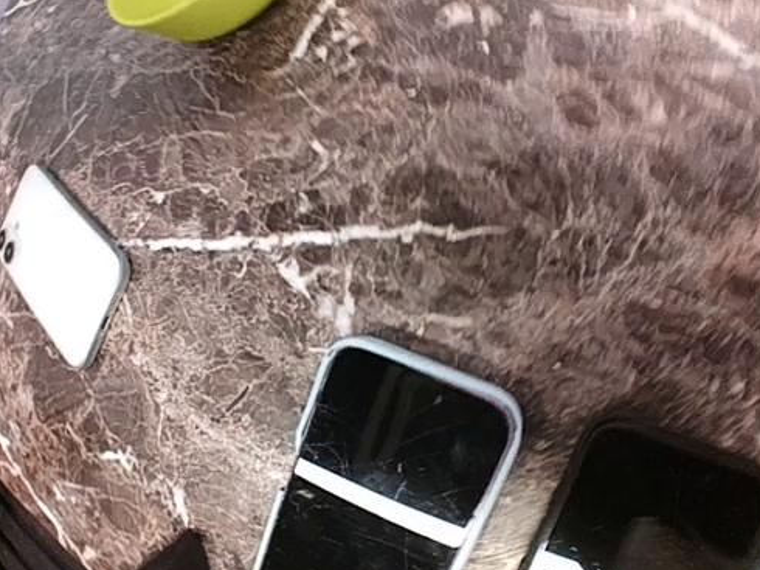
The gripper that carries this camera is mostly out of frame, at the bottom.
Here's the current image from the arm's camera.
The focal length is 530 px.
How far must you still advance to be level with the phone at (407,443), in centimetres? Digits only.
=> 7.7
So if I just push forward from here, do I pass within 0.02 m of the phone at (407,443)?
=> no
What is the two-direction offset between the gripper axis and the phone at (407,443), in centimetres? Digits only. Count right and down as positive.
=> [-0.5, 3.6]
